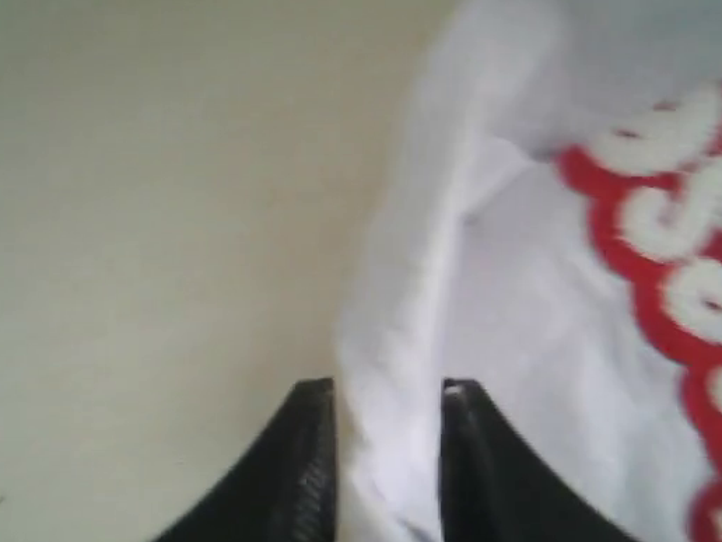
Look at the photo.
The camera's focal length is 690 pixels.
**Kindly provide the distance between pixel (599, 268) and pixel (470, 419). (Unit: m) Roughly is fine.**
0.19 meters

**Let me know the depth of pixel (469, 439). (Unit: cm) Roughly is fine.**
That's 9 centimeters.

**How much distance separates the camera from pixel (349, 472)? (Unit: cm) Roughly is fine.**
Looks like 29 centimeters.

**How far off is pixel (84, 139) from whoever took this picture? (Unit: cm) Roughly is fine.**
The depth is 38 centimeters.

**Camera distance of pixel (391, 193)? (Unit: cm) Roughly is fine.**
The camera is 31 centimeters from pixel (391, 193).

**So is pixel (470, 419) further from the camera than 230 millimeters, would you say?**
No

